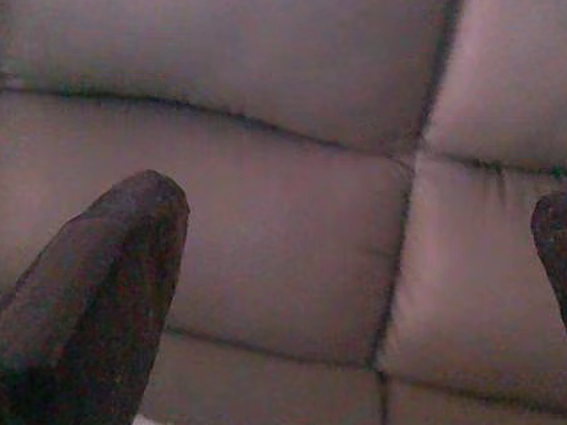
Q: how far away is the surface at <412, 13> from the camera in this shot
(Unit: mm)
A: About 544 millimetres
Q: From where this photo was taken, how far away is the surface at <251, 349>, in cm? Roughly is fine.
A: About 63 centimetres
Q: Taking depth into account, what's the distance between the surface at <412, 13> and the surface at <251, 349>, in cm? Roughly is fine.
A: About 41 centimetres
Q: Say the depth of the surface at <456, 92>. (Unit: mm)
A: About 573 millimetres
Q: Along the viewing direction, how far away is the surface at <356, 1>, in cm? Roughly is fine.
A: About 54 centimetres
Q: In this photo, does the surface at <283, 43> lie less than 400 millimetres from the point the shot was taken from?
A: No
